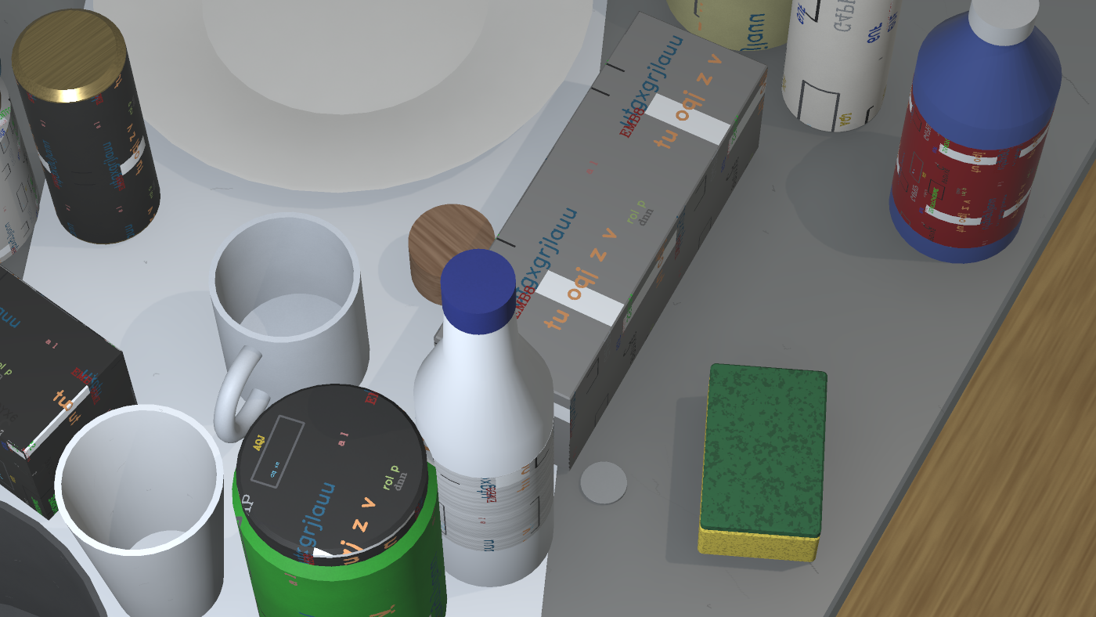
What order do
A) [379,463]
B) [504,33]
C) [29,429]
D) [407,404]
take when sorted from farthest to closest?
1. [504,33]
2. [407,404]
3. [29,429]
4. [379,463]

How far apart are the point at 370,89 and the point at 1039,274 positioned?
36.09 inches

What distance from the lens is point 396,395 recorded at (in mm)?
1308

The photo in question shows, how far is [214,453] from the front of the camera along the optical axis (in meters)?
1.175

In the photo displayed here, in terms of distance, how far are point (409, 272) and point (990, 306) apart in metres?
0.289

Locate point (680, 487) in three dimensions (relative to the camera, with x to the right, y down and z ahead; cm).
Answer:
(6.3, 8.5, 128.4)

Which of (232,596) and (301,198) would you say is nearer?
(232,596)

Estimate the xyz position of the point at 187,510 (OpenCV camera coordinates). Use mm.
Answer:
(-167, 94, 1250)

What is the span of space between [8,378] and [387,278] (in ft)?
0.670

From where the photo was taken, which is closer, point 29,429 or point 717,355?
point 29,429

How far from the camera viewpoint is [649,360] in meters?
1.318

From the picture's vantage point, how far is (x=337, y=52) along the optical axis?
4.605ft

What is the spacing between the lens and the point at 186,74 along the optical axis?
4.557 ft

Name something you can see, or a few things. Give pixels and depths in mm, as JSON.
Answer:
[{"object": "cup", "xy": [146, 504], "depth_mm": 1246}, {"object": "sponge", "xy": [763, 463], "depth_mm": 1253}]

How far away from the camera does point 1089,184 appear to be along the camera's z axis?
2207 millimetres

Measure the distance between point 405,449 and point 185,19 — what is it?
37.3cm

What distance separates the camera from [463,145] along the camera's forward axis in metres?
1.361

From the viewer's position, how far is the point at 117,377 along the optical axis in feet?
4.099
